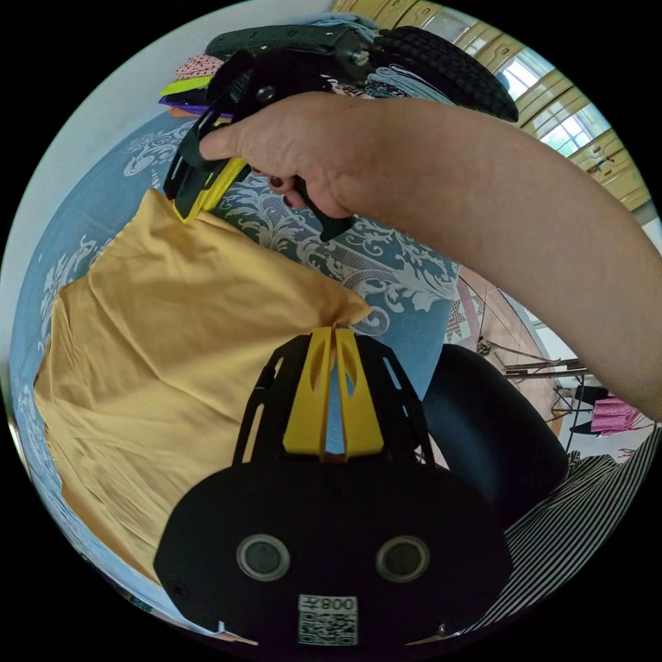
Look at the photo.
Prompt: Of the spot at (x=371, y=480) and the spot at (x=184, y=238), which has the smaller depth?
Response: The spot at (x=371, y=480), I think.

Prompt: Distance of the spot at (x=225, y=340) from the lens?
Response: About 19.2 cm from the camera.

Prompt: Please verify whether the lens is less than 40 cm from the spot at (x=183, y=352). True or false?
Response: True

